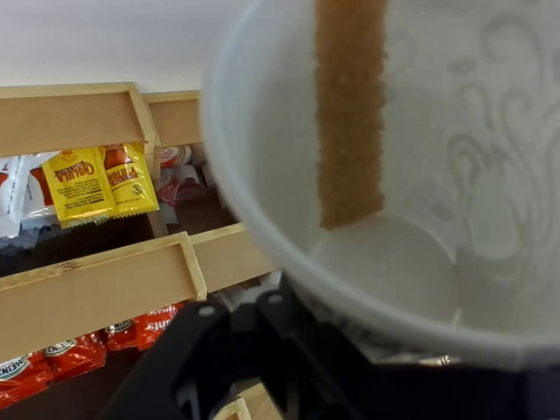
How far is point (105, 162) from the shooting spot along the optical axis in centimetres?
34.2

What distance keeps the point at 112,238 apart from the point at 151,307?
12.6cm

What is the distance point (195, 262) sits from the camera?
1.089ft

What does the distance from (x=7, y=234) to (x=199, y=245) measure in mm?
128

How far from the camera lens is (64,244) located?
39.9cm

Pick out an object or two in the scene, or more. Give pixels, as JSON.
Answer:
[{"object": "brown strip", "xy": [351, 117]}]

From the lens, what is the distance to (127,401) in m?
0.078

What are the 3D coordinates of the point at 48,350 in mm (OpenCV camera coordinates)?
(-151, 92, 290)

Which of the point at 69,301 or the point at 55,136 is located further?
the point at 55,136

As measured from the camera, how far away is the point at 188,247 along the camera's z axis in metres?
0.333

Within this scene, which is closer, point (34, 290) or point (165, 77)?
point (34, 290)

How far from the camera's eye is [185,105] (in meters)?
0.392

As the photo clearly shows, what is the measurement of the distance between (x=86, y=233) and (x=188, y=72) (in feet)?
0.569

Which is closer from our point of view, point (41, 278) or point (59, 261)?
point (41, 278)

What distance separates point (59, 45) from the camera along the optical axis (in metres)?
0.296

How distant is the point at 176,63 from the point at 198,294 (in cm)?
18.7

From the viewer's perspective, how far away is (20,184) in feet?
1.016

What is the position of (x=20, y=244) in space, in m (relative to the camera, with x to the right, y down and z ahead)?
(-0.194, 0.026, 0.334)
